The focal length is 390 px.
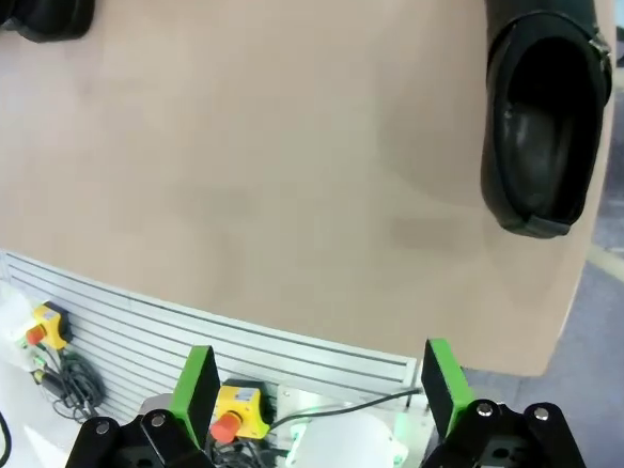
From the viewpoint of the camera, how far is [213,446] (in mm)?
636

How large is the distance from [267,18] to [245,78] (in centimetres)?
5.5

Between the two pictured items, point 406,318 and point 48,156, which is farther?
point 48,156

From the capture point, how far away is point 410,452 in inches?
20.31

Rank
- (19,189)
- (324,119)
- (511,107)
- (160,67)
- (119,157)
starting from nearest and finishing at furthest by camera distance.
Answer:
(511,107)
(324,119)
(160,67)
(119,157)
(19,189)

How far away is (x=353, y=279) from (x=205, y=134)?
0.606ft

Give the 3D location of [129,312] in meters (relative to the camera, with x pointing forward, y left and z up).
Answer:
(0.641, 0.330, -0.141)

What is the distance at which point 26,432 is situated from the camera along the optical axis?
0.857m

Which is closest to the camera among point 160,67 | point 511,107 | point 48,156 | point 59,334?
point 511,107

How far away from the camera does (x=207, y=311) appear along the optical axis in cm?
39.7

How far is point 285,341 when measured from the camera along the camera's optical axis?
54.2 centimetres

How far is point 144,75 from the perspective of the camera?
33.5cm

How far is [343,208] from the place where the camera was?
0.317m

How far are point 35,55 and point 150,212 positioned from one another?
28.6cm

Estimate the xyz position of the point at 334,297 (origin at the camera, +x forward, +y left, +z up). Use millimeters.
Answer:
(345, -21, -57)

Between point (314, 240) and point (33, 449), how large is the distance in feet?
4.137

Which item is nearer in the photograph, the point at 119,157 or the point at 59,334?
the point at 119,157

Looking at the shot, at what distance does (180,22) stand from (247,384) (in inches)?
20.69

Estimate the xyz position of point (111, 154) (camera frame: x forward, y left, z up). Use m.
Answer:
(0.376, 0.216, 0.087)

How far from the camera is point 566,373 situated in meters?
1.123

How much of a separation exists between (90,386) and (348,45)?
2.839ft

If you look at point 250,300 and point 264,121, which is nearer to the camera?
point 264,121

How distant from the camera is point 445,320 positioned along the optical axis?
12.59 inches
